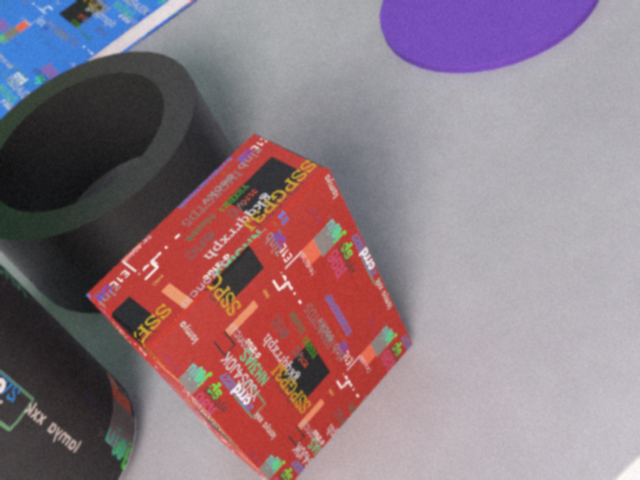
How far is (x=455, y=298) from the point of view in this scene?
0.294 m

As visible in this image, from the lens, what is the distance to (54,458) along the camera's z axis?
0.865 feet

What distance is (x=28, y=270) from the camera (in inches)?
13.21

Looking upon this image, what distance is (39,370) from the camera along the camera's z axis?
254mm

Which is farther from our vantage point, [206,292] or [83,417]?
[83,417]

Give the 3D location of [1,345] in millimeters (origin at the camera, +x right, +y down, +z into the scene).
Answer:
(-88, 29, 240)

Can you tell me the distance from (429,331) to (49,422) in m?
0.124

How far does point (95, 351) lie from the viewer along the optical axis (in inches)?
13.20

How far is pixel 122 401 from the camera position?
0.976 feet

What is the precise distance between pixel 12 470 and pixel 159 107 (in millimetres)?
172

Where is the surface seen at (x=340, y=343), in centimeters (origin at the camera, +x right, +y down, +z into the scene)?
(0.6, 3.1, 25.9)

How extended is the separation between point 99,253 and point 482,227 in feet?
0.459

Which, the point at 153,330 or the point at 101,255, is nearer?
the point at 153,330

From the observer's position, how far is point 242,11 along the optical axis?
45.2 cm

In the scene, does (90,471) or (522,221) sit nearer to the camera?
(90,471)

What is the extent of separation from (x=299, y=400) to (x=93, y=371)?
0.074 meters

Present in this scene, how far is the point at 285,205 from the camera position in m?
0.221
